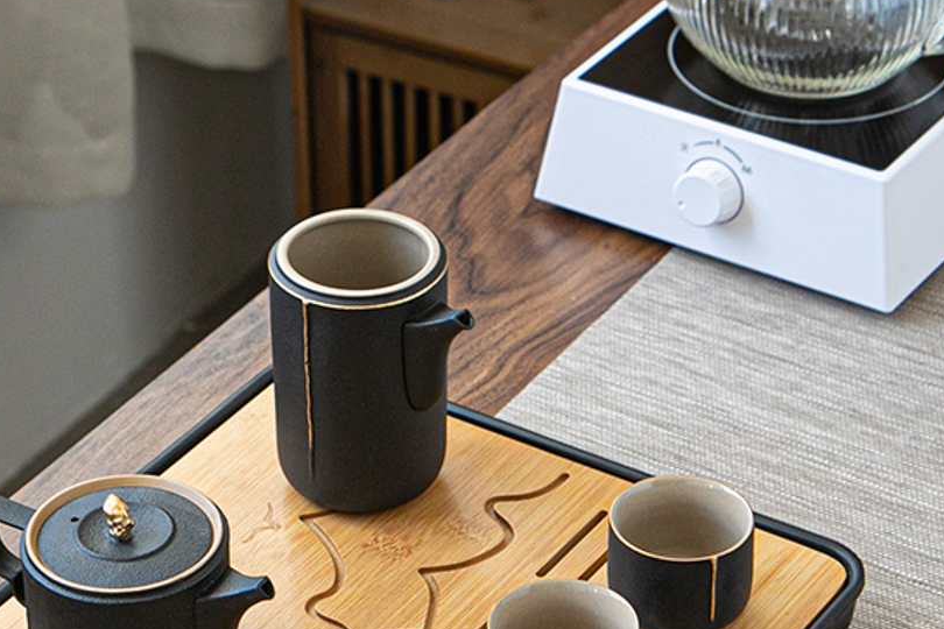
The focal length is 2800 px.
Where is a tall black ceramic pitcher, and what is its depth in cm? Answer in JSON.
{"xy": [360, 357], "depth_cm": 122.5}
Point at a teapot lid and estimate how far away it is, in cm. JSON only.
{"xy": [124, 535], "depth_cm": 114.3}
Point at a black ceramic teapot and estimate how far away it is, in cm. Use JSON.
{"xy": [121, 591], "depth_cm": 112.1}
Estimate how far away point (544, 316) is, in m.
1.49
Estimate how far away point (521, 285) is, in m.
1.51
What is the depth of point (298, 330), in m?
1.23
